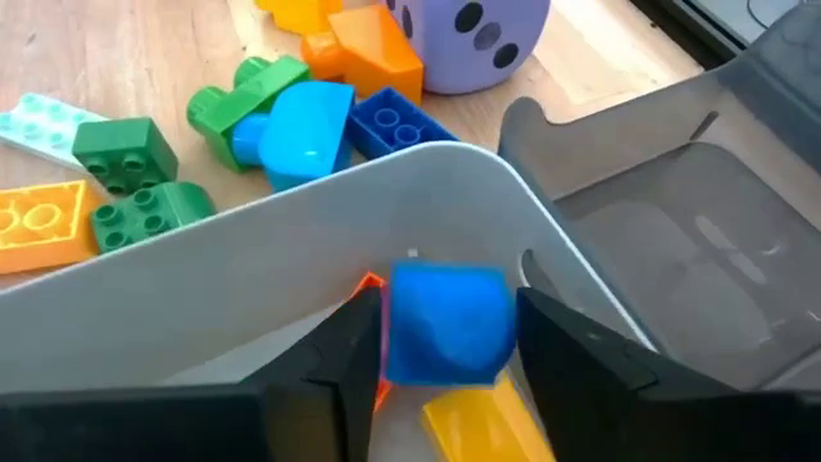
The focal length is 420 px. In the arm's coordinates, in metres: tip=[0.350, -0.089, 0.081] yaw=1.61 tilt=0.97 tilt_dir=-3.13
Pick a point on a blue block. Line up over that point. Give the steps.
Blue block: pixel (441, 320)
Where the gripper would land: (452, 303)
Offset right in the image ≈ -0.004 m
Offset up in the image ≈ -0.009 m
Image right, in the arm's axes = (cos(yaw), sin(yaw)) = (cos(1.61), sin(1.61)) = (-0.039, 0.999)
Image up, in the arm's axes = (-sin(yaw), cos(yaw)) = (-0.999, -0.039)
Move = offset right × image right + offset up × image up = -0.004 × (-0.039, 0.999) + (-0.009) × (-0.999, -0.039) = (0.009, -0.004) m
New position = tip + move = (0.350, -0.089) + (0.009, -0.004) = (0.359, -0.093) m
Distance to move = √(0.009² + (-0.004)²) = 0.010 m
Lined up already (within 0.02 m)? 0.010 < 0.02, so yes
